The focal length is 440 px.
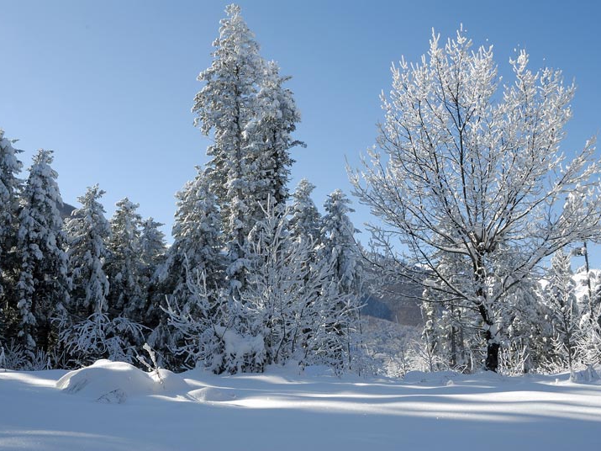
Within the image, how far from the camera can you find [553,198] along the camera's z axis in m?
9.21

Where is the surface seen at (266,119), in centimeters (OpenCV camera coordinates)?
(-162, -498, 2068)

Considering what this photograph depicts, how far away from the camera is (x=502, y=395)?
4.01m

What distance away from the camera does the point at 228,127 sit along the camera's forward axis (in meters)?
20.0

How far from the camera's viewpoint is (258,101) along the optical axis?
19765 millimetres

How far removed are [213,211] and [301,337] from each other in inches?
549

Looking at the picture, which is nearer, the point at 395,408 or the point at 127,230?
the point at 395,408

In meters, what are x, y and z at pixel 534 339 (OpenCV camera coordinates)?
(16.18, 7.90, 31.15)

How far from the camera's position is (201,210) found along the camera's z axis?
69.0 feet

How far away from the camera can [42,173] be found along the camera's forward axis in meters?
20.7

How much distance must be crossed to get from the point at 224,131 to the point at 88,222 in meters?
8.77

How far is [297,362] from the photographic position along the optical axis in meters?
8.23

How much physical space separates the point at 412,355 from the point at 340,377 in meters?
16.8

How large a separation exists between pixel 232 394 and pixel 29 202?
20.2m

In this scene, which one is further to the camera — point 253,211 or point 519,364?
point 253,211

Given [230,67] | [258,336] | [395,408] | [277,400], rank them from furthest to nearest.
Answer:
[230,67] → [258,336] → [277,400] → [395,408]

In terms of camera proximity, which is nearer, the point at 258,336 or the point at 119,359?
the point at 258,336

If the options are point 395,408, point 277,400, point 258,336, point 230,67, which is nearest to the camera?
point 395,408

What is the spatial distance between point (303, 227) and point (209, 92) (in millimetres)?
8756

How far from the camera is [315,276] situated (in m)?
9.11

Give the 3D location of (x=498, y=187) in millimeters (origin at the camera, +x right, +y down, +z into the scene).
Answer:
(4168, -805, 9434)

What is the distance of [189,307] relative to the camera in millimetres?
19843

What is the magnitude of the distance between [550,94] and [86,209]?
21.0m
